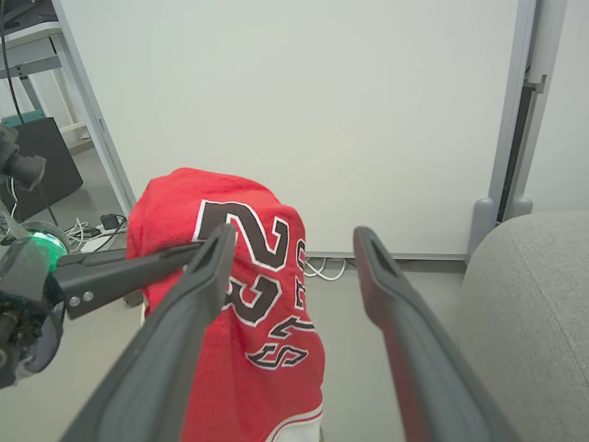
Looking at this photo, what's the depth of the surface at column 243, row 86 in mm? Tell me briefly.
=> The surface at column 243, row 86 appears at a camera distance of 674 millimeters.
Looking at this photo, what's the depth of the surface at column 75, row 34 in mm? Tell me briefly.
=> The surface at column 75, row 34 appears at a camera distance of 695 millimeters.
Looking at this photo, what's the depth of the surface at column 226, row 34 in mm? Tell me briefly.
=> The surface at column 226, row 34 appears at a camera distance of 626 millimeters.
